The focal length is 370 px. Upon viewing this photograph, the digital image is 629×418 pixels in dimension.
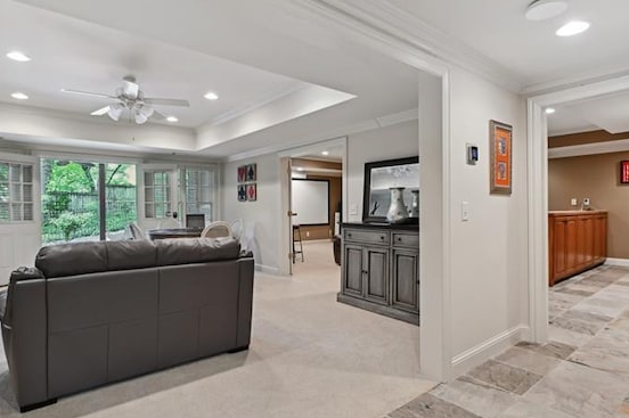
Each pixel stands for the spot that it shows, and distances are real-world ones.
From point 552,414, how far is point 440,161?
5.24 ft

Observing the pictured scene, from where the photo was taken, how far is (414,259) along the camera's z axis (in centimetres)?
365

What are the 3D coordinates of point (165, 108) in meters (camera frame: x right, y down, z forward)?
(-2.06, -1.39, 5.08)

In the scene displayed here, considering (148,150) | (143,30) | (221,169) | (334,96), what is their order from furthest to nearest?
(221,169) > (148,150) > (334,96) > (143,30)

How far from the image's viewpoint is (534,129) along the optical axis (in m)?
3.15

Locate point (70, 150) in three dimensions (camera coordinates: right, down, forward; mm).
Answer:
(-4088, -968, 6093)

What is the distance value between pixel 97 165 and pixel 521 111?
708 centimetres

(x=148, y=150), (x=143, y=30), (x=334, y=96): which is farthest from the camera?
(x=148, y=150)

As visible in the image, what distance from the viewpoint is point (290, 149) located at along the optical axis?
19.5 ft

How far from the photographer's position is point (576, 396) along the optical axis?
2.26 meters

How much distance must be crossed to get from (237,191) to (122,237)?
2.38 m

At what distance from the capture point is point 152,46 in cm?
309

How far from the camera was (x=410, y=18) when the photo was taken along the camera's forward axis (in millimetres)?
2166

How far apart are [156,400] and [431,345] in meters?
1.79

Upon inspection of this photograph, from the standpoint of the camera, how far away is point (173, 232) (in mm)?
5015

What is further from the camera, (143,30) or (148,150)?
(148,150)

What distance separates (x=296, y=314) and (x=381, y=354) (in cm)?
127

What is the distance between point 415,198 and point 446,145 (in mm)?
1777

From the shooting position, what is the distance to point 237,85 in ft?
13.6

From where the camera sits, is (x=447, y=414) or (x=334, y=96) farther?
(x=334, y=96)

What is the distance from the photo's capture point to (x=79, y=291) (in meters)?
2.15

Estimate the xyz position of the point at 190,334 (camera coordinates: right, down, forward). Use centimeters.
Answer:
(-89, 90, 261)

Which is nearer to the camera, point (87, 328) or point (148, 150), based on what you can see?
point (87, 328)
